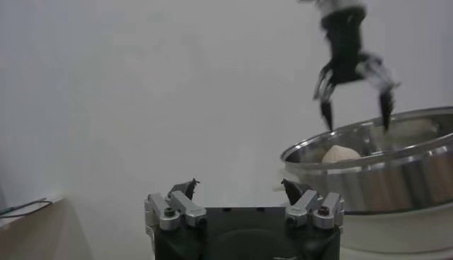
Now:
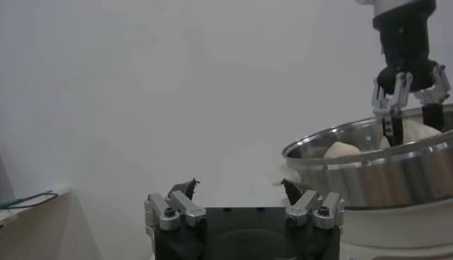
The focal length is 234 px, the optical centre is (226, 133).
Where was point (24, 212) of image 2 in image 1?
[16, 221]
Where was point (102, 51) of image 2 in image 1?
[97, 56]
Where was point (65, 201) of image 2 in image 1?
[60, 208]
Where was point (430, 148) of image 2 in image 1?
[430, 152]
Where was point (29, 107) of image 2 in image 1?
[22, 113]
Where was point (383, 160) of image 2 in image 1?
[383, 164]
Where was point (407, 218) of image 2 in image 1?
[408, 223]
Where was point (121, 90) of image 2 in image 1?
[117, 94]
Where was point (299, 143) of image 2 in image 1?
[297, 146]
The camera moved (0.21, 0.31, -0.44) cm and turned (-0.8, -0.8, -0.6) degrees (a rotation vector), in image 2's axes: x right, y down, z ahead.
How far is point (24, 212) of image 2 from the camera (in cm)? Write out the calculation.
Same point in image 1: (16, 221)
Lens distortion: small
With the camera's turn undone = (16, 221) rotated by (0.8, 0.8, 0.6) degrees = (22, 214)
Parallax in x = 22 - 24 = -2 px, too small to triangulate
Depth by eye ≈ 59.8 cm
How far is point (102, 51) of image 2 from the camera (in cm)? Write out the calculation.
Same point in image 1: (97, 56)
Lens distortion: small
With the camera's turn undone = (97, 56) rotated by (0.8, 0.8, 0.6) degrees = (101, 52)
Parallax in x = 101 - 102 = -1 px, too small to triangulate
Depth by eye ≈ 67.1 cm
